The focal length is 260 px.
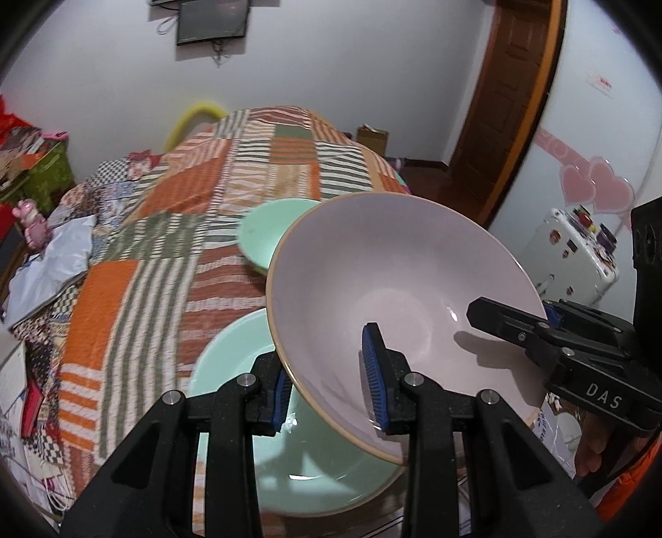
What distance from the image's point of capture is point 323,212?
0.428ft

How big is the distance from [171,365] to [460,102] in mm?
2554

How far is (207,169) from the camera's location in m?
0.465

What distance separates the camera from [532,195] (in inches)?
38.15

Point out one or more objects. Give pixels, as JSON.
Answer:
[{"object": "big green plate", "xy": [232, 373]}]

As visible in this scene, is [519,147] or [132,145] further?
[132,145]

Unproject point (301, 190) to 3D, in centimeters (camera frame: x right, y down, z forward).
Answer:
(-6.1, -15.3, 48.7)

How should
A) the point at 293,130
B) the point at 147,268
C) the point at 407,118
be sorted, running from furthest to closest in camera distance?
the point at 407,118
the point at 293,130
the point at 147,268

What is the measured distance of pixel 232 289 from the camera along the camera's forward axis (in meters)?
0.277

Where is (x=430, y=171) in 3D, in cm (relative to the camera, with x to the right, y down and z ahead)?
(92.7, -89.2, 214.0)

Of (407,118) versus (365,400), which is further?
(407,118)

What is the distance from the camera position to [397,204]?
155 millimetres

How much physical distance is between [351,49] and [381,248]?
1709 millimetres

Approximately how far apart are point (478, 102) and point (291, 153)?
2.050 metres

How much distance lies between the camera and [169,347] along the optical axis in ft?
0.708

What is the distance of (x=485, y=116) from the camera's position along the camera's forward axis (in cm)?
156.6

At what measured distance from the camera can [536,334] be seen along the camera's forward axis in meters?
0.087

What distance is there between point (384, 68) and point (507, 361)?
1900 mm
